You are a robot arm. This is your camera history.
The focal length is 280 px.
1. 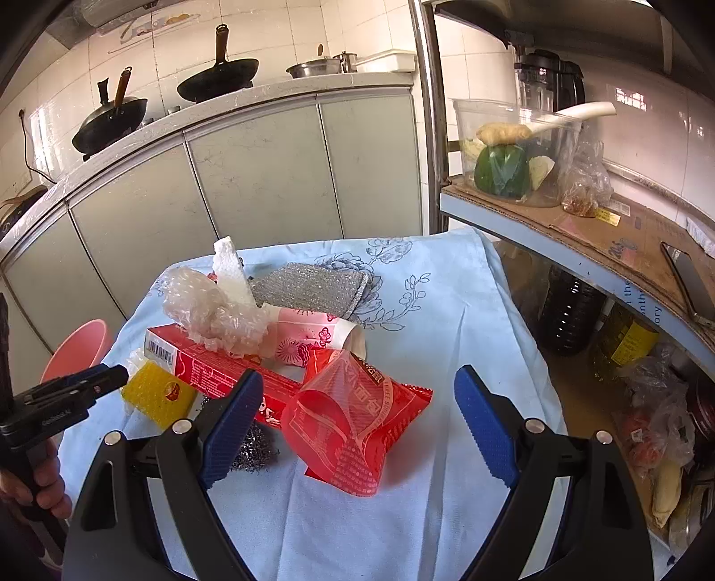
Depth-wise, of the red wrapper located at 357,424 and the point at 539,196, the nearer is the red wrapper located at 357,424.
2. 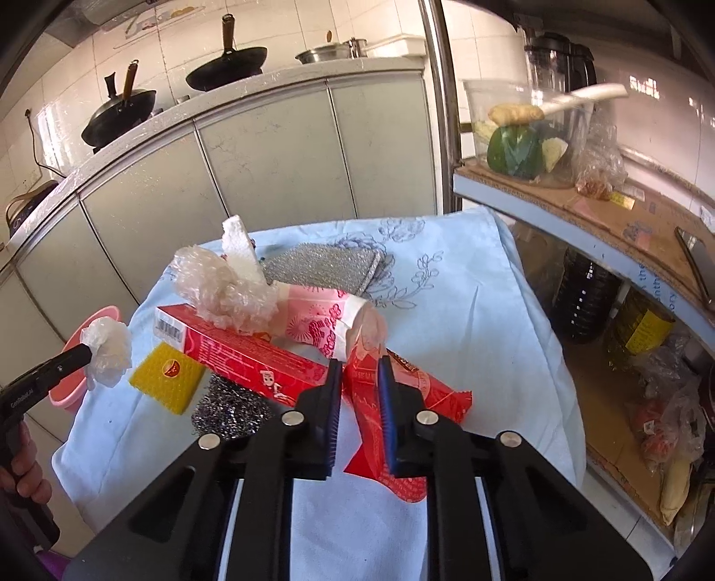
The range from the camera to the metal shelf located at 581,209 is 10.3 in.
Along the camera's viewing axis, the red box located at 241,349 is 6.5 in out.
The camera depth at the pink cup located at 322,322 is 8.5 in.
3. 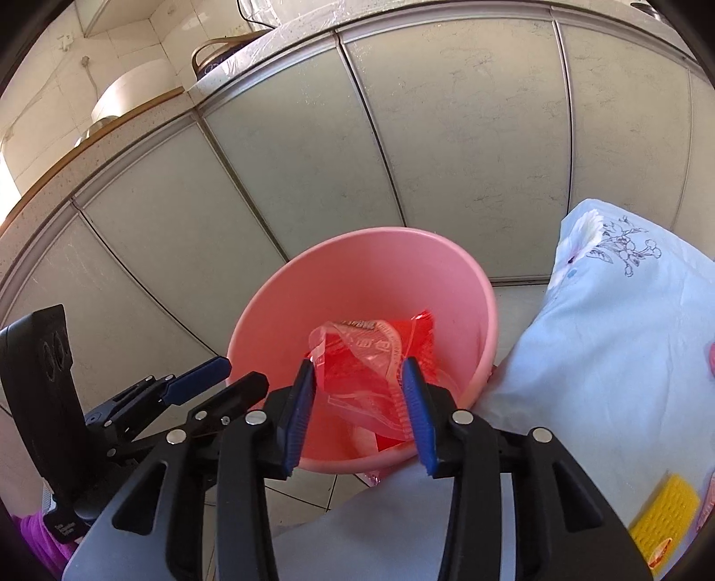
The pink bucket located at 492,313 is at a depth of 6.4 in.
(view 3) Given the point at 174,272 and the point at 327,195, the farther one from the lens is the point at 327,195.
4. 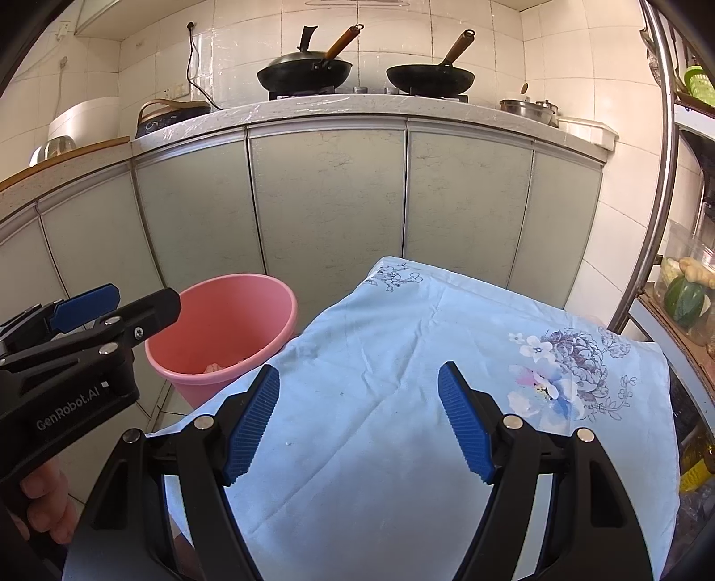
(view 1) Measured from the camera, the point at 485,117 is 12.6 in away.
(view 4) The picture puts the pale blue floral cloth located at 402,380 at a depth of 10.4 in.
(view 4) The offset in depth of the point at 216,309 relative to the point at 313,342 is 4.8 in.
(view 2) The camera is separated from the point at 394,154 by 34.4 in.
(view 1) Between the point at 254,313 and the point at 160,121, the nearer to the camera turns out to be the point at 254,313.
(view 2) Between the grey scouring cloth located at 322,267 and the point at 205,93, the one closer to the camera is the grey scouring cloth located at 322,267.
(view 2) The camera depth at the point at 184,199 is 24.1 in.
